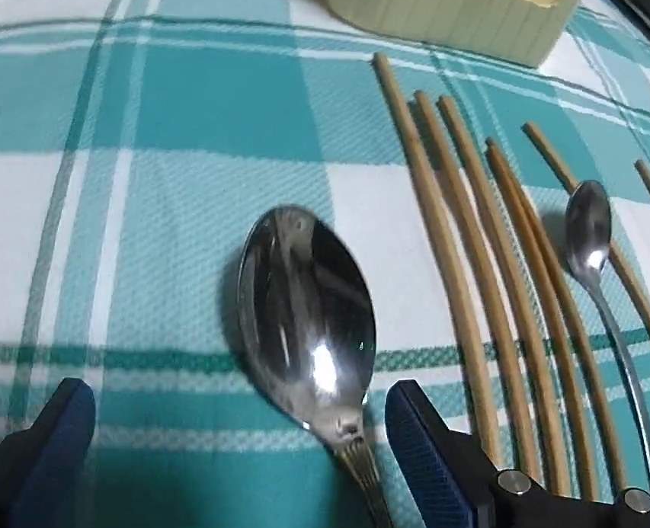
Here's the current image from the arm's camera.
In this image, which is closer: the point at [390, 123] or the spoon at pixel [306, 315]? That would be the spoon at pixel [306, 315].
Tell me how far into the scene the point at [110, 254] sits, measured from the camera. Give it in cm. Approximately 13.5 cm.
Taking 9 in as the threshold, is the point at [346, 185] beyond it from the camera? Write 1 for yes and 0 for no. 0
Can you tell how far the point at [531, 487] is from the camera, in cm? 7.7 cm.
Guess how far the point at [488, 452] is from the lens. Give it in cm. Maybe 13.3 cm.
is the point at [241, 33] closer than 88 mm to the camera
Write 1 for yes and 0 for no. 0
